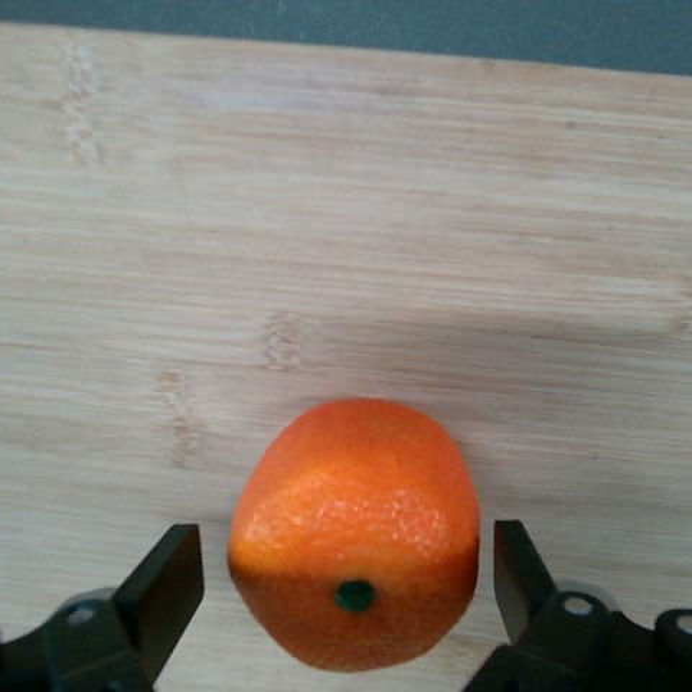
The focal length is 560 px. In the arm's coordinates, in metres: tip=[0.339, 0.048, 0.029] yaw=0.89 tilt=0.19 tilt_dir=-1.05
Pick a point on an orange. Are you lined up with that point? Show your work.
Orange: at (353, 532)
Going straight down, the gripper lands at: (349, 563)
Error right in the picture: about 0.006 m
Error up in the picture: about 0.031 m
Picture right, in the arm's axes = (cos(yaw), sin(yaw)) = (cos(0.89), sin(0.89)) = (0.629, 0.777)
Picture up, in the arm's axes = (-sin(yaw), cos(yaw)) = (-0.777, 0.629)
Move = error right * picture right + error up * picture up = 0.006 * (0.629, 0.777) + 0.031 * (-0.777, 0.629) = (-0.020, 0.024) m
Goal = tip + move = (0.339, 0.048) + (-0.020, 0.024) = (0.319, 0.072) m
Distance to move = sqrt((-0.020)^2 + 0.024^2) = 0.031 m
Lined up (within 0.02 m)? 0.031 >= 0.02, so no
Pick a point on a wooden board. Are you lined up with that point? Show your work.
Wooden board: at (381, 232)
Going straight down, the gripper lands at: (349, 563)
Error right in the picture: about 0.010 m
Error up in the picture: about 0.094 m
Picture right, in the arm's axes = (cos(yaw), sin(yaw)) = (cos(0.89), sin(0.89)) = (0.629, 0.777)
Picture up, in the arm's axes = (-sin(yaw), cos(yaw)) = (-0.777, 0.629)
Move = error right * picture right + error up * picture up = 0.010 * (0.629, 0.777) + 0.094 * (-0.777, 0.629) = (-0.067, 0.067) m
Goal = tip + move = (0.339, 0.048) + (-0.067, 0.067) = (0.272, 0.115) m
Distance to move = sqrt((-0.067)^2 + 0.067^2) = 0.095 m
Lined up (within 0.02 m)? 0.095 >= 0.02, so no
